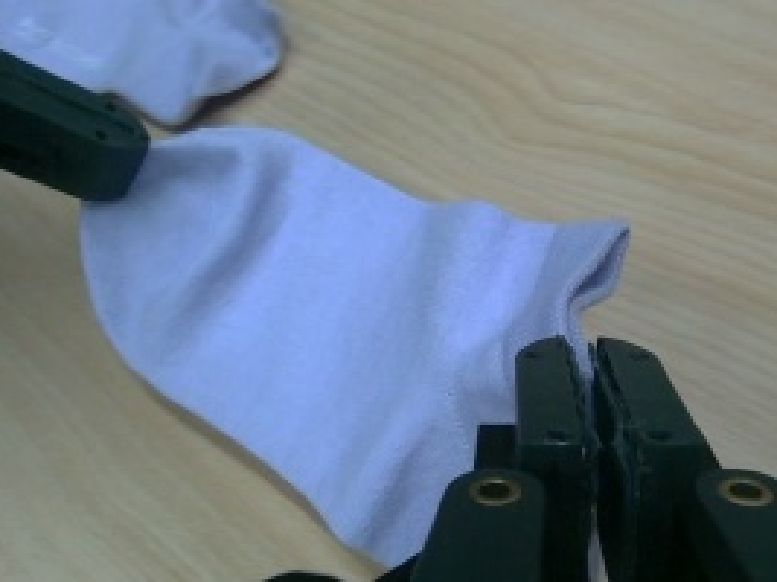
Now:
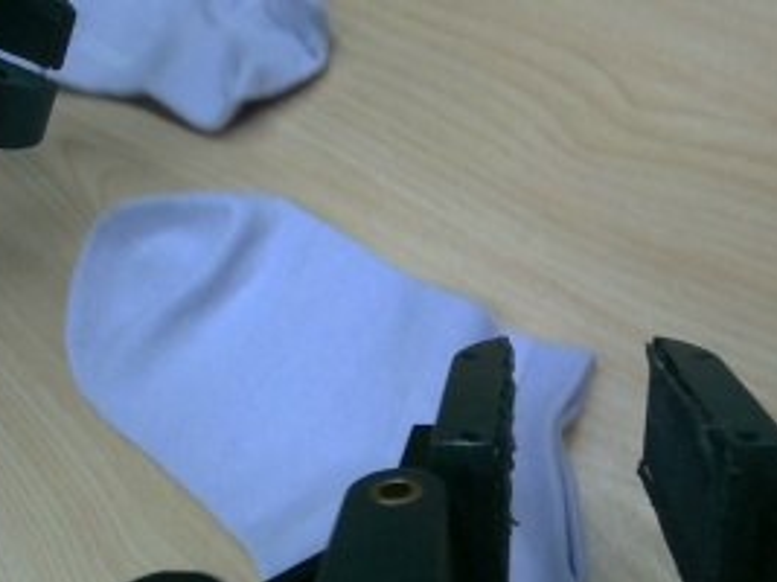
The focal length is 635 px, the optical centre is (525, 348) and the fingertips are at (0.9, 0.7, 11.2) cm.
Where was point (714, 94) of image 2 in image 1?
[627, 87]
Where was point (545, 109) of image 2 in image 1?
[476, 102]
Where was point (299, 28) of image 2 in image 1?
[255, 29]
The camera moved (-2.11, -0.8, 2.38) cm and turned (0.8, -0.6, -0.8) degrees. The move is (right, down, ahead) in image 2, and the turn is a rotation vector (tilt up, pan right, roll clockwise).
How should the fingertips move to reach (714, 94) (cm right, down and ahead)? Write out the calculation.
Same point in image 1: (627, 87)
Lens distortion: small
Without the rotation = (627, 87) rotated by (-0.8, 0.6, 0.8) degrees = (637, 98)
Parallax in x = 637 − 714 = -77 px
Pixels from centre = 637 − 525 = 112 px
Depth = (focal length × move right − pixels from centre × move ahead) / parallax = (635 × (-2.11) − 112 × 2.38) / (-77) = (-1339.85 − 266.56) / (-77) = -1606.41 / (-77) = 20.9 cm
Right of the camera = (x − centre x) × depth / focal length = (714 − 525) × 20.9 / 635 = 6.2 cm
Down from the camera = (y − centre y) × depth / focal length = (94 − 348) × 20.9 / 635 = -8.4 cm
Offset = (right, down, depth) − fingertips = (6.2, -8.4, 20.9) − (0.9, 0.7, 11.2) = (5.3, -9.1, 9.7) cm
Between the fingers? no
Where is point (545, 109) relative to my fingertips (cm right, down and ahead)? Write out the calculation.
Same point in image 1: (476, 102)
Lens distortion: small
Without the rotation = (476, 102) rotated by (-0.8, 0.6, 0.8) degrees = (486, 112)
Parallax in x = 486 − 545 = -59 px
Pixels from centre = 486 − 525 = -39 px
Depth = (focal length × move right − pixels from centre × move ahead) / parallax = (635 × (-2.11) − (-39) × 2.38) / (-59) = (-1339.85 − (-92.82)) / (-59) = -1247.03 / (-59) = 21.1 cm
Right of the camera = (x − centre x) × depth / focal length = (545 − 525) × 21.1 / 635 = 0.7 cm
Down from the camera = (y − centre y) × depth / focal length = (109 − 348) × 21.1 / 635 = -7.9 cm
Offset = (right, down, depth) − fingertips = (0.7, -7.9, 21.1) − (0.9, 0.7, 11.2) = (-0.2, -8.6, 9.9) cm
Between the fingers? no
